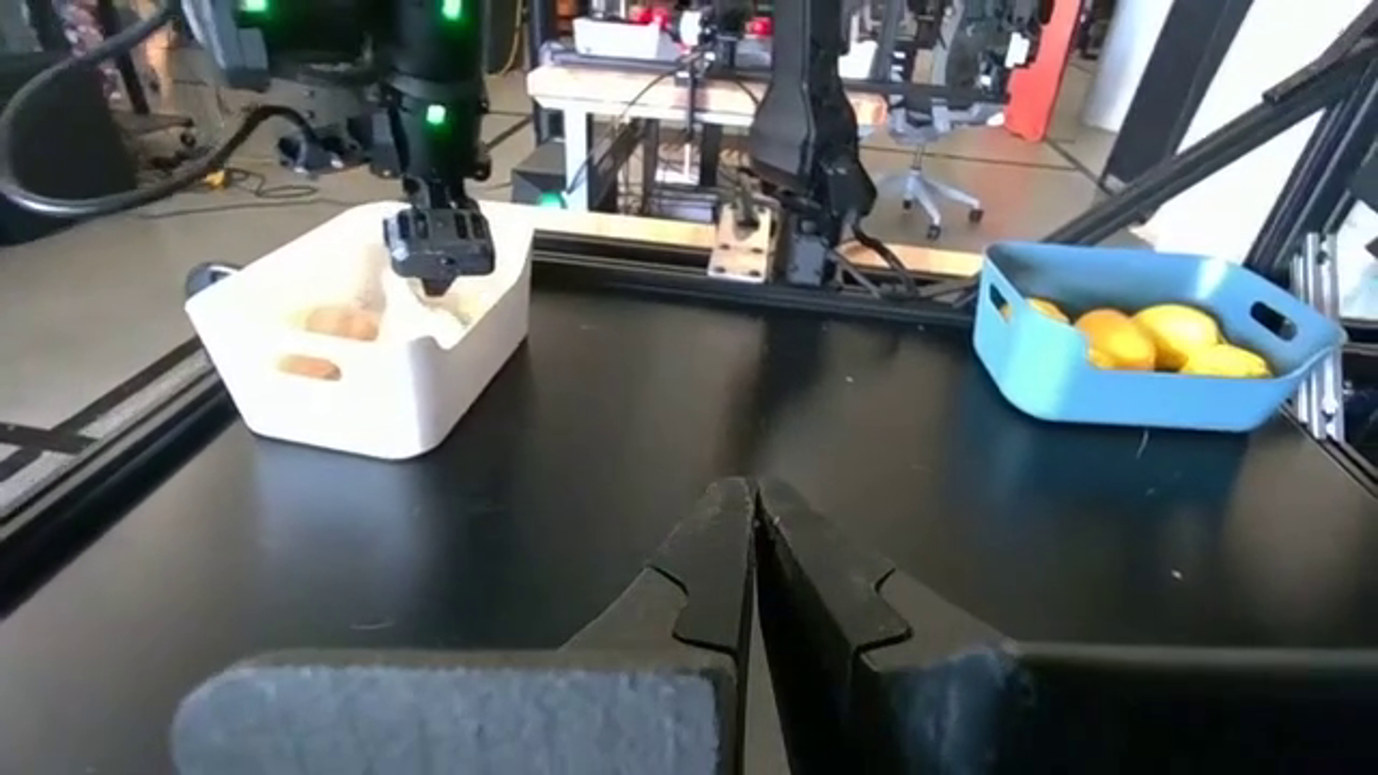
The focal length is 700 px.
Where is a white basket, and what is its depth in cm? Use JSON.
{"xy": [384, 410], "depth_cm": 38.2}
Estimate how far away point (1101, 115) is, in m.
4.597
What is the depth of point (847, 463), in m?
0.424
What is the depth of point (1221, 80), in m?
3.092
